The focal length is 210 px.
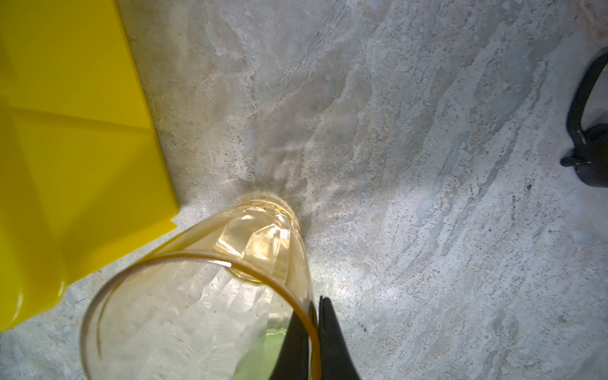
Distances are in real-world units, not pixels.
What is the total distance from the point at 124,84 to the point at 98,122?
43 mm

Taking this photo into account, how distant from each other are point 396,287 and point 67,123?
211 mm

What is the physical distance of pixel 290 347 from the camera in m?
0.066

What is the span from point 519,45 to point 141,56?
0.257 metres

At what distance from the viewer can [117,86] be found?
134mm

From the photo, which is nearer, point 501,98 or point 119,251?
point 119,251

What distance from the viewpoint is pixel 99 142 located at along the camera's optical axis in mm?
113

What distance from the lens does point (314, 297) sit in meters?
0.169

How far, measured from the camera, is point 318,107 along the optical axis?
0.150 metres

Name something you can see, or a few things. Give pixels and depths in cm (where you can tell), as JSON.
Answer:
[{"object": "tabletop", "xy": [427, 131], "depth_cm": 14.6}, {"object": "yellow bin", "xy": [82, 131], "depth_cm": 10.5}, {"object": "amber cup", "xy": [256, 237]}]

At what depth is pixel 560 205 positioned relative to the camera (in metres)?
0.144

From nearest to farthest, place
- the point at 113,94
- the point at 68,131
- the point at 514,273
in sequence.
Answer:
the point at 68,131, the point at 113,94, the point at 514,273

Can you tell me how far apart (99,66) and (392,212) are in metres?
0.202

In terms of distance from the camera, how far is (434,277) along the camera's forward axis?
158mm

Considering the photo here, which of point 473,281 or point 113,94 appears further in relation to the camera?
point 473,281

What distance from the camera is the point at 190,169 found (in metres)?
0.165

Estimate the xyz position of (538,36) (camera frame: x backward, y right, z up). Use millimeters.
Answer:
(-133, 140, 88)

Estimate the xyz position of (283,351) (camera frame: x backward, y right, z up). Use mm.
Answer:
(-65, -9, -47)
